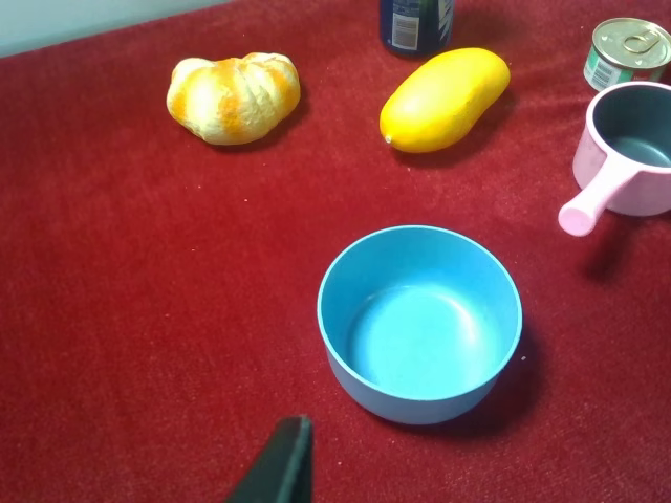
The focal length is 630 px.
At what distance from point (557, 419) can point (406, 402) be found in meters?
0.102

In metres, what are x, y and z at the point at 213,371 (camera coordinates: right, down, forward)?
(-0.078, 0.070, 0.387)

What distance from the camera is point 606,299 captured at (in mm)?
410

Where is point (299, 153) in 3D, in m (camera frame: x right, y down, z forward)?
(-0.033, -0.080, 0.494)

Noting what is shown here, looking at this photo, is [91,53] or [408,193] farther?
[91,53]

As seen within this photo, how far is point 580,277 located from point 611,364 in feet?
0.207

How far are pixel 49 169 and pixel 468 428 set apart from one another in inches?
14.14

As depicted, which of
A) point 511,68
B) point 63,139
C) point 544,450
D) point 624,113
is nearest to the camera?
point 544,450

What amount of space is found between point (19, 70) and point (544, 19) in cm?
47.2

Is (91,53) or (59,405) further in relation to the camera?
(91,53)

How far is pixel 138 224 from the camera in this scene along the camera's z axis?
17.93 inches

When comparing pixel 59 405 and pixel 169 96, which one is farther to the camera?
pixel 169 96

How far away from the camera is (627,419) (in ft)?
1.190

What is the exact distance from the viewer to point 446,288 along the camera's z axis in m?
0.404

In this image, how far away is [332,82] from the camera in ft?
1.781

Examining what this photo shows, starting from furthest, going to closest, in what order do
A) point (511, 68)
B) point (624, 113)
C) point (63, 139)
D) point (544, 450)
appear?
point (511, 68)
point (63, 139)
point (624, 113)
point (544, 450)

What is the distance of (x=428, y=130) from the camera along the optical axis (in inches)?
17.84

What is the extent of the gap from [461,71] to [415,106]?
4.7 centimetres

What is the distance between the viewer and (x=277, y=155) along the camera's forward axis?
19.41 inches

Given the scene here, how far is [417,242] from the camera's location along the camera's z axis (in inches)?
15.21

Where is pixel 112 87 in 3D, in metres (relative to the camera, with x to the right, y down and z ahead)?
(-0.195, -0.143, 0.545)

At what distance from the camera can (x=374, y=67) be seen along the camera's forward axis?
553 millimetres

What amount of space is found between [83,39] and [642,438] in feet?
1.818
